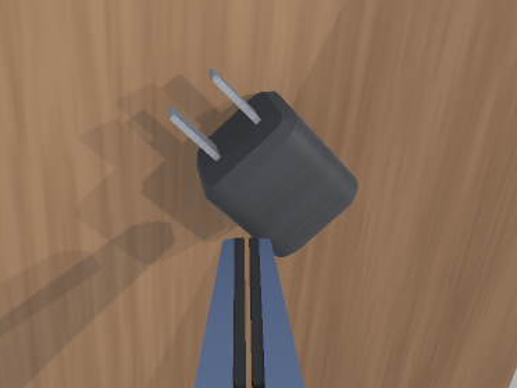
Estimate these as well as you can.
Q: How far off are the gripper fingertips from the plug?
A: 1.9cm.
